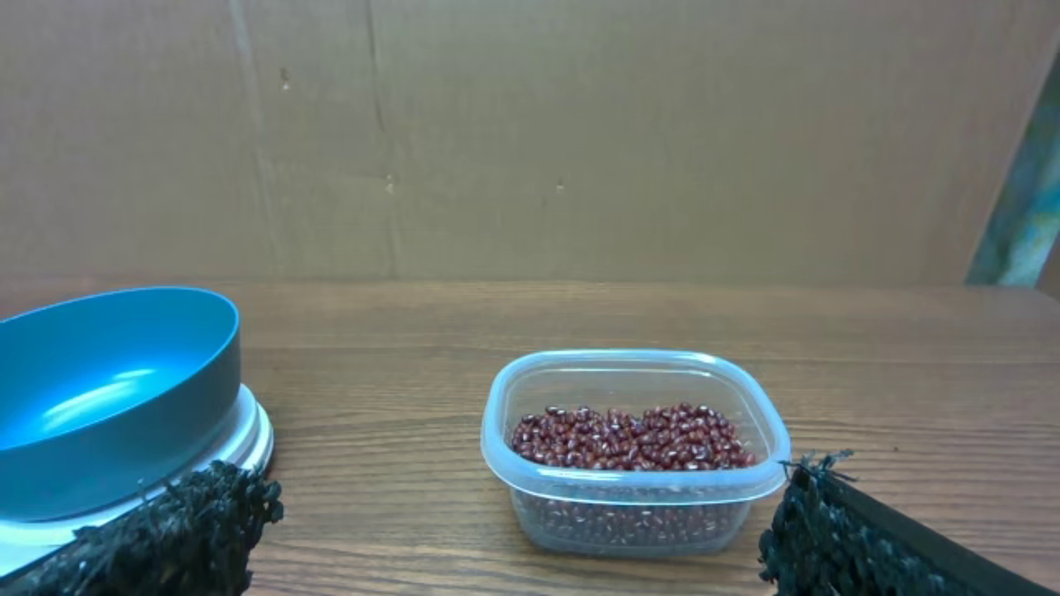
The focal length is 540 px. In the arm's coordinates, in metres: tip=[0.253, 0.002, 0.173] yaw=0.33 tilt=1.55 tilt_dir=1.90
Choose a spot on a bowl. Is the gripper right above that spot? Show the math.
Bowl: pixel (120, 370)
Where the gripper would land: below the picture
Offset right in the picture ≈ -0.285 m
Offset up in the picture ≈ 0.239 m
Picture right, in the arm's axes = (cos(yaw), sin(yaw)) = (cos(0.33), sin(0.33)) = (0.946, 0.324)
Picture up, in the arm's axes = (-sin(yaw), cos(yaw)) = (-0.324, 0.946)
Move = offset right · picture right + offset up · picture up = -0.285 · (0.946, 0.324) + 0.239 · (-0.324, 0.946) = (-0.347, 0.134) m
Target = tip + move = (0.253, 0.002) + (-0.347, 0.134) = (-0.094, 0.136) m
Distance to move = √((-0.347)² + 0.134²) = 0.372 m
Lined up (within 0.02 m)? 0.372 ≥ 0.02, so no
